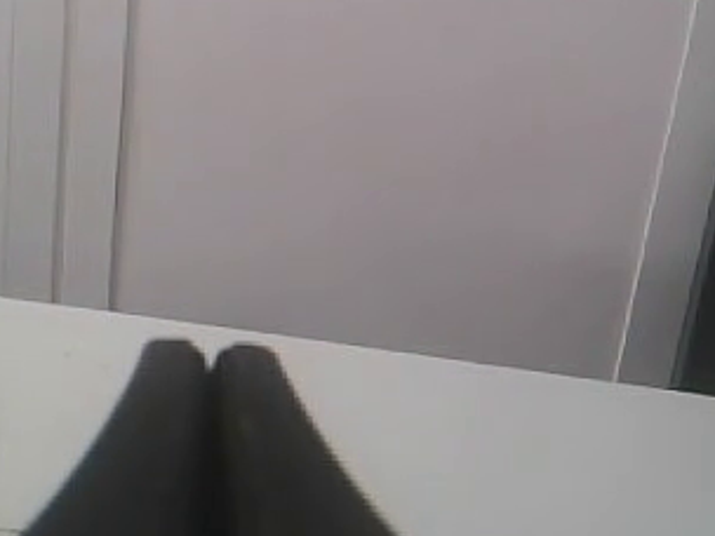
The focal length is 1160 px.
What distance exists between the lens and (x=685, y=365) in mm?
1285

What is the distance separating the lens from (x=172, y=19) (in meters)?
1.186

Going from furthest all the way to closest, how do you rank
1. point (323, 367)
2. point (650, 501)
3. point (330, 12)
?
point (330, 12)
point (323, 367)
point (650, 501)

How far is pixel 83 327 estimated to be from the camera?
787 mm

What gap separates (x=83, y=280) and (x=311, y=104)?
1.111 ft

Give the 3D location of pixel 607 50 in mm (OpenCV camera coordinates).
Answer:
(250, -219, 1189)

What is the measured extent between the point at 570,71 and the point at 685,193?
0.580 ft

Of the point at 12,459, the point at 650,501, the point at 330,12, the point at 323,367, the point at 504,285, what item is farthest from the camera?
the point at 504,285

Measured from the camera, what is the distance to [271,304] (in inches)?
51.64

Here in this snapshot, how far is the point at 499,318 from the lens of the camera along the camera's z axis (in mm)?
1311

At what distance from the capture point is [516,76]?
1201 millimetres

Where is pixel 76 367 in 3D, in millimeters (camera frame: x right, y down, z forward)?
(-179, 65, 738)

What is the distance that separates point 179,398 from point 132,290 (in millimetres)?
1235

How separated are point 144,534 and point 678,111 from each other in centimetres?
119.4

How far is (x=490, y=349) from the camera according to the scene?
1327 millimetres

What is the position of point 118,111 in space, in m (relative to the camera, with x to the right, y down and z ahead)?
(-0.257, -0.167, 1.229)

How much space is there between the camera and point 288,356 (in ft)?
2.588

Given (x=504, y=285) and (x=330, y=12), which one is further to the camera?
(x=504, y=285)

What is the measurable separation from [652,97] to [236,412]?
3.821ft

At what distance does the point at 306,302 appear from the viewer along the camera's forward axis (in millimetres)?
1309

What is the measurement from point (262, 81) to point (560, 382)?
53.2 centimetres

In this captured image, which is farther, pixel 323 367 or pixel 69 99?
pixel 69 99

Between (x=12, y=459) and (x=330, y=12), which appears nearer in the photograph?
(x=12, y=459)
